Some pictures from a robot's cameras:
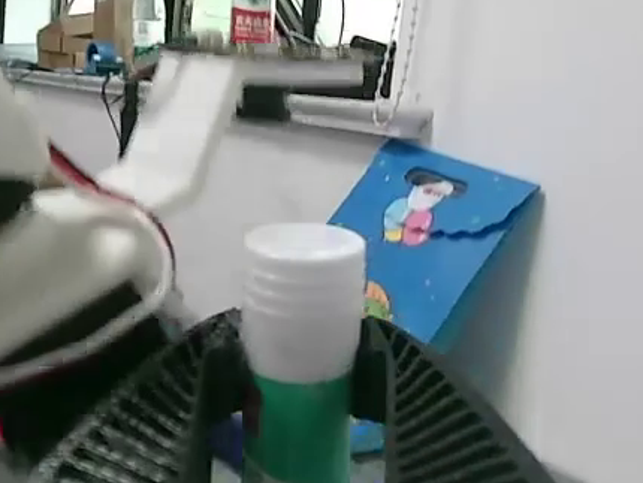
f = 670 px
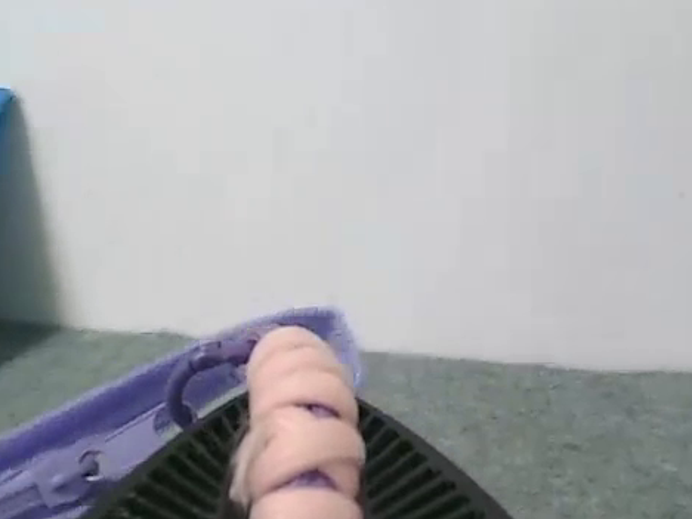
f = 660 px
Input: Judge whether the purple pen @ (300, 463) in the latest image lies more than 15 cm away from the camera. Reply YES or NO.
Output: NO.
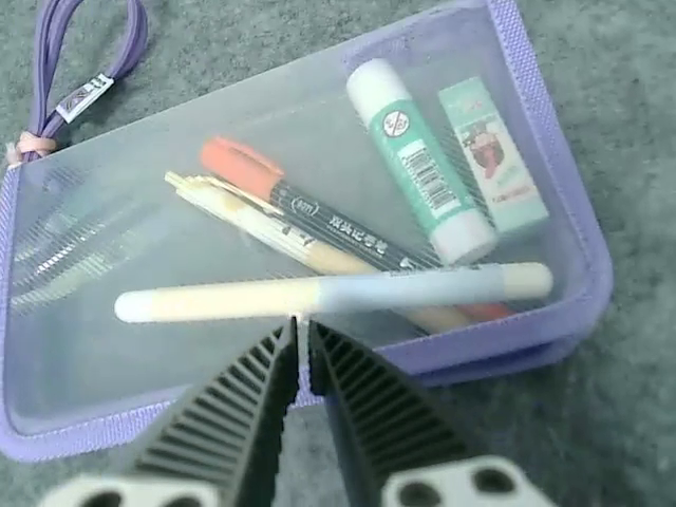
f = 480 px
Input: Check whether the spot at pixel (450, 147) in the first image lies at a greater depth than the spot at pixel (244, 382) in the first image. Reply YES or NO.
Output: YES.
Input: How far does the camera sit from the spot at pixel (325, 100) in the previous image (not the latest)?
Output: 48.5 cm.
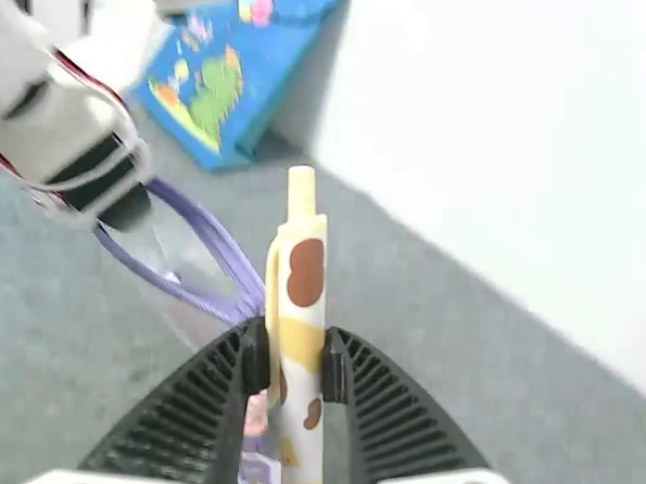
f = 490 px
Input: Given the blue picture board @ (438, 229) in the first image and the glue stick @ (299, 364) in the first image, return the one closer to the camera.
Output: The glue stick.
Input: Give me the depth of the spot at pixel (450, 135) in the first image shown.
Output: 60.3 cm.
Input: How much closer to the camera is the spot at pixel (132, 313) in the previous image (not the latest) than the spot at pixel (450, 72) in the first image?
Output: 43.3 cm.
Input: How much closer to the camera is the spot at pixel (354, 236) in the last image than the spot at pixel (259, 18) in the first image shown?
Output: 36.7 cm.
